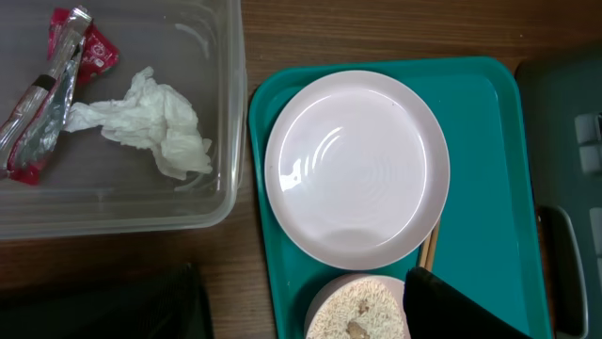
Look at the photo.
- Give me the position of the white tissue, taking the gripper's closed fingertip point as the reference, in millimeters along the camera axes (x forward, y left, z up).
= [131, 113, 70]
